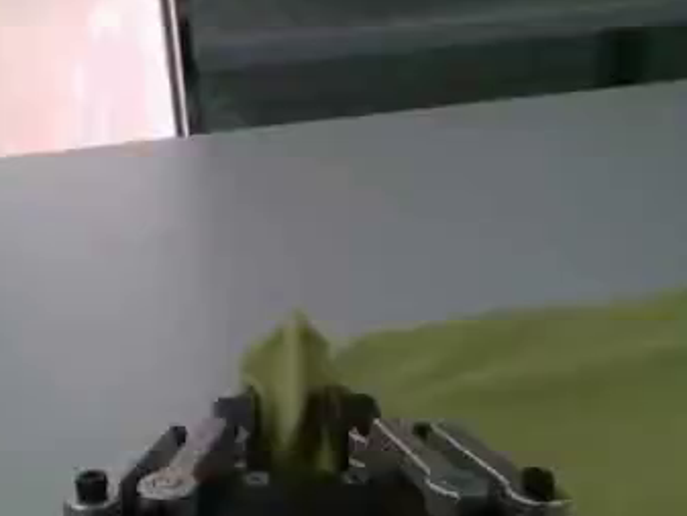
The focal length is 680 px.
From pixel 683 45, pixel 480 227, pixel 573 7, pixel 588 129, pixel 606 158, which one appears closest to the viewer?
pixel 480 227

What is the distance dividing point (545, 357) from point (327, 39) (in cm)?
80.3

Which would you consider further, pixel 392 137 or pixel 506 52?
pixel 506 52

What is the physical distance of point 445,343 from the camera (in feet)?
0.843

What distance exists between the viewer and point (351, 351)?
25.2 cm

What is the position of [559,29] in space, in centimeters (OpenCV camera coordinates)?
(32.4, -34.9, 107.0)

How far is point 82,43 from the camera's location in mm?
1424

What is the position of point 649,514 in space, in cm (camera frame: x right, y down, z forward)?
(8.1, 6.9, 19.5)

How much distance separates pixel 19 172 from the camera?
1.301 ft

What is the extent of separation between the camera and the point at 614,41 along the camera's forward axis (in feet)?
4.862

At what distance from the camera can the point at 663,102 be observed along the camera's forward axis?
0.492 metres

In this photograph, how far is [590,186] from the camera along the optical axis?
37.7 centimetres

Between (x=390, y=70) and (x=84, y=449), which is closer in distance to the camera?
(x=84, y=449)

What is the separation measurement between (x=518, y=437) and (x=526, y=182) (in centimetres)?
19.5

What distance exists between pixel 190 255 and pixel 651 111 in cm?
33.8

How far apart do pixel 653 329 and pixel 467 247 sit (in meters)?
0.085

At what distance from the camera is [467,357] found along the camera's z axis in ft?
0.826

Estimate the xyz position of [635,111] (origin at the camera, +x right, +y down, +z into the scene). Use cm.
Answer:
(19.4, -9.9, 48.1)

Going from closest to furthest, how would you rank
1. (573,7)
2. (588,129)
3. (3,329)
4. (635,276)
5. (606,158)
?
1. (3,329)
2. (635,276)
3. (606,158)
4. (588,129)
5. (573,7)

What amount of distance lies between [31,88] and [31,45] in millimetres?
98

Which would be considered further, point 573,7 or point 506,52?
point 506,52

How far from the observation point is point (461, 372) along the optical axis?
24.6 cm

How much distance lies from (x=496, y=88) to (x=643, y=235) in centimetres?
121.8
